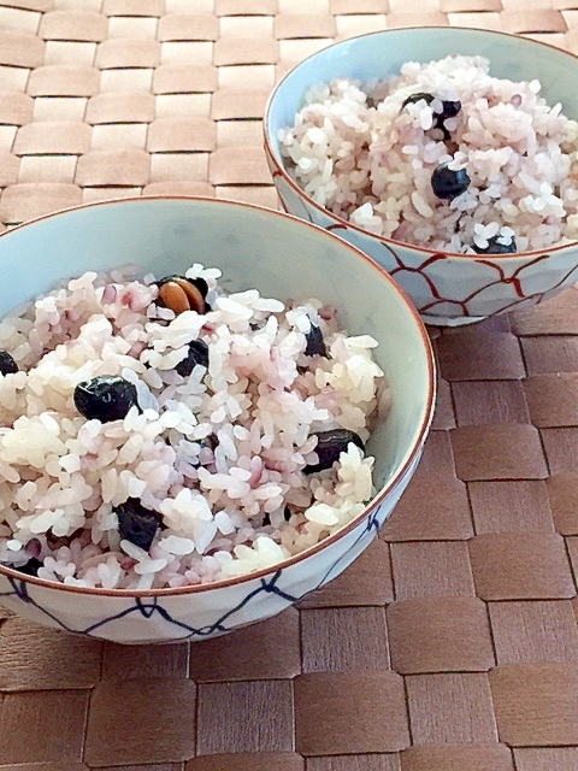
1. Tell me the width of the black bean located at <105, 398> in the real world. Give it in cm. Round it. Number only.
1
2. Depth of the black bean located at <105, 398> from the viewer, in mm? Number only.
339
